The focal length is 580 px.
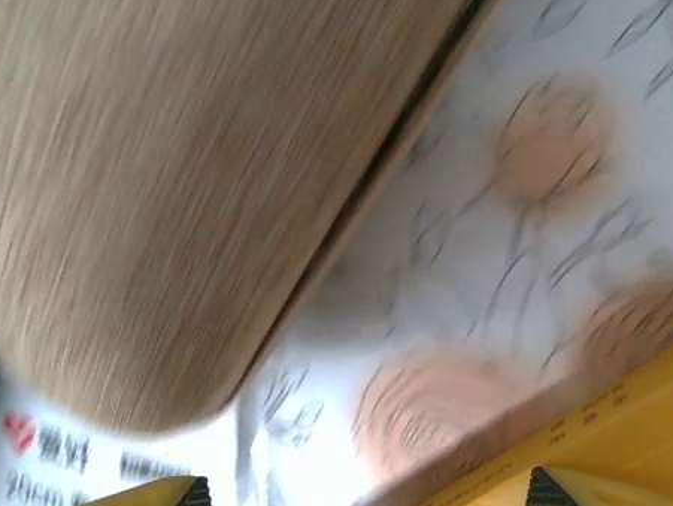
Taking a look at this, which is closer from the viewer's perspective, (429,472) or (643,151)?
(643,151)

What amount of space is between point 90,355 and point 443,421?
0.062m

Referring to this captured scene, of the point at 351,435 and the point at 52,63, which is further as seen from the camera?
the point at 351,435

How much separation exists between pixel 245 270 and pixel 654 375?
6.6 cm

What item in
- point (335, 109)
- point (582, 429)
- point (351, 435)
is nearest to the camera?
point (335, 109)

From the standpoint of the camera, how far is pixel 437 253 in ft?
0.337

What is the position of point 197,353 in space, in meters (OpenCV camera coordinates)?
(-0.020, 0.015, 0.085)

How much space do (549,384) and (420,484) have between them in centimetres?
3.3

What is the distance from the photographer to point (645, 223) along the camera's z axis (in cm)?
9.0

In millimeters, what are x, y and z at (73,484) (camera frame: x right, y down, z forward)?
(-61, 54, 136)

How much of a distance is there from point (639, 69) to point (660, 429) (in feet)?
0.180

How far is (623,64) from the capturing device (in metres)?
0.088

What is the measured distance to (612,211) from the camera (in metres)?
0.092

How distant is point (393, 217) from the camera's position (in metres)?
0.105

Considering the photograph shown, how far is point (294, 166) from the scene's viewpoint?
7.2cm

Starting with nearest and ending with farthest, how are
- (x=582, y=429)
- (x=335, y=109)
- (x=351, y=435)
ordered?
(x=335, y=109) → (x=582, y=429) → (x=351, y=435)

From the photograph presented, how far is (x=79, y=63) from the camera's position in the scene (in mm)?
77

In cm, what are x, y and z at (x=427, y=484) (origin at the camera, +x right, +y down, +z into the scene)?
(1.8, 4.5, 11.1)

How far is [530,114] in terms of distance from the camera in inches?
3.69

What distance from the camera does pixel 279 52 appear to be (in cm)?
6.9

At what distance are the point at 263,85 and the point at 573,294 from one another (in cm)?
6.1

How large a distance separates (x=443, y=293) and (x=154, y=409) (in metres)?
0.052

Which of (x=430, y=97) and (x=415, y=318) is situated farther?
(x=415, y=318)
